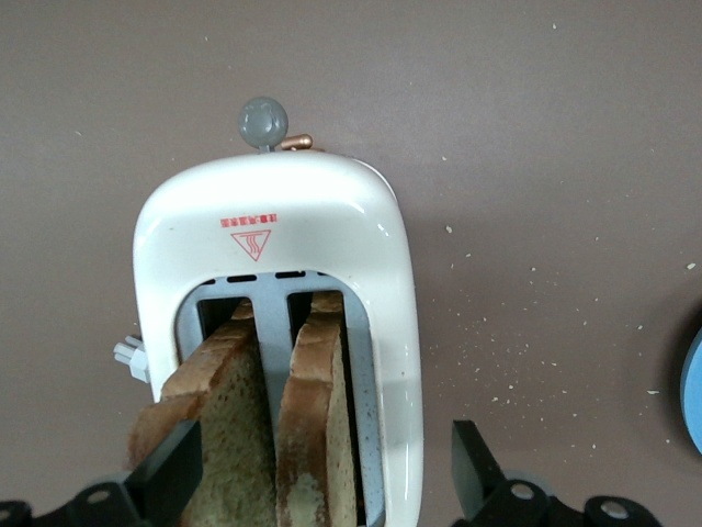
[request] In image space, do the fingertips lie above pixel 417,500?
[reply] Yes.
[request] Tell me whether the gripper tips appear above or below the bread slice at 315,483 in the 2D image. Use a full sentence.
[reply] In the 2D image, the gripper tips are above the bread slice at 315,483.
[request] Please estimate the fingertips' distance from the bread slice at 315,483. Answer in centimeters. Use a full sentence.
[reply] Distance from the claw tips to the bread slice at 315,483 is estimated at 3.4 cm.
